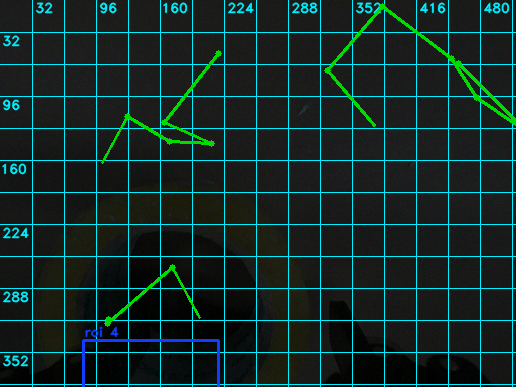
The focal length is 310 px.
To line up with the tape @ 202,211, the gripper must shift left.
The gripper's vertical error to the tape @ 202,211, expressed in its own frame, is 5.8 cm up.
